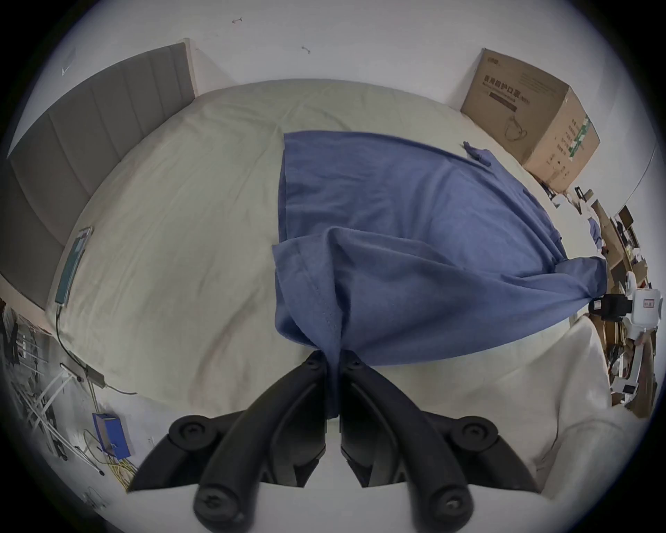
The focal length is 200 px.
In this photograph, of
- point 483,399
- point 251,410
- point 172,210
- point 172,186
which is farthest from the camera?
point 172,186

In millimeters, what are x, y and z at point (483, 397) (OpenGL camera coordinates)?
(154, -134, -133)

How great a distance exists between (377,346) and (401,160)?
0.886 ft

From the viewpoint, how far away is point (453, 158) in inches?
12.23

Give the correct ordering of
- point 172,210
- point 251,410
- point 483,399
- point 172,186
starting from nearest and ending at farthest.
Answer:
point 251,410
point 483,399
point 172,210
point 172,186

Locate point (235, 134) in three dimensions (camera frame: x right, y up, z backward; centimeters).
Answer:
(-19.8, 26.7, -30.6)

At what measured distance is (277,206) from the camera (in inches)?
8.46

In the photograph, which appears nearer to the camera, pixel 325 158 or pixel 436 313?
pixel 436 313

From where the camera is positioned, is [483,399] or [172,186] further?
[172,186]

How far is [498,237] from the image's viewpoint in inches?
8.75

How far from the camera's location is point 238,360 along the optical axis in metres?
0.136

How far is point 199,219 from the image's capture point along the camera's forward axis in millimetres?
199

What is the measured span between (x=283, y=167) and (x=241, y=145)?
12.4 centimetres

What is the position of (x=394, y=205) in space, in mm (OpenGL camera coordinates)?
(72, 72, -217)

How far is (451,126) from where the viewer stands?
48.1cm

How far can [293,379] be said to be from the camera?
7.6cm

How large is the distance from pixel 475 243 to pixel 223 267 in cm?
29.2

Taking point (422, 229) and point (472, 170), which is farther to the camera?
point (472, 170)

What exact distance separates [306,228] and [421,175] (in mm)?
192

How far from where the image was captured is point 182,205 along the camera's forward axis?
8.21 inches

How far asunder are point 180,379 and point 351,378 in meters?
0.154

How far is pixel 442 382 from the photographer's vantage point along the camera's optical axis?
5.55 inches

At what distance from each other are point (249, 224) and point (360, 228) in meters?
0.120
